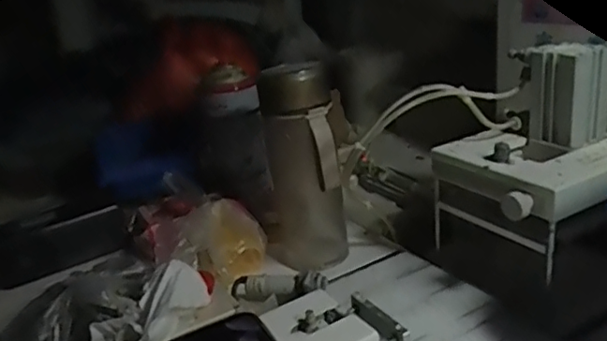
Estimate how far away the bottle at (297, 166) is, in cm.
55.8
